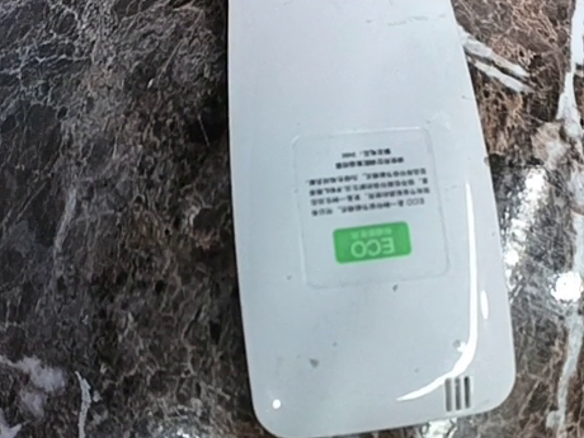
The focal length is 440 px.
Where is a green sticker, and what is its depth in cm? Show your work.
Position in the image: (385, 241)
Edge pixels: (334, 247), (408, 238)
Span in pixels = sqrt((408 - 334)^2 + (247 - 238)^2) = 75 px
True span: about 1.5 cm
Depth = focal length * true span / span in pixels = 440 * 1.5 / 75 = 8.8 cm
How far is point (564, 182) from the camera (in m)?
0.11
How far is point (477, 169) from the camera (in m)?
0.09
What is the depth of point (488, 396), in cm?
8.3
